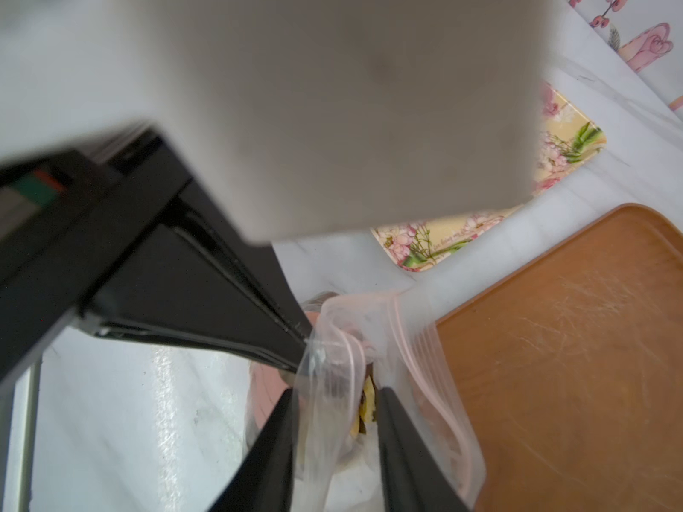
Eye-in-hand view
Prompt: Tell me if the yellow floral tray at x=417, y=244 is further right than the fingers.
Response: Yes.

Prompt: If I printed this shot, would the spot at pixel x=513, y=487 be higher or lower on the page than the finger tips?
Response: Lower.

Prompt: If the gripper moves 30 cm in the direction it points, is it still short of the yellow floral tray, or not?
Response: No.

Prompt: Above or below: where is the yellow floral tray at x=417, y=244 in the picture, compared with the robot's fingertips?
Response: Above.

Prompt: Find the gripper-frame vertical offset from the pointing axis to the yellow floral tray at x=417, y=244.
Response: Down: 2.6 cm.

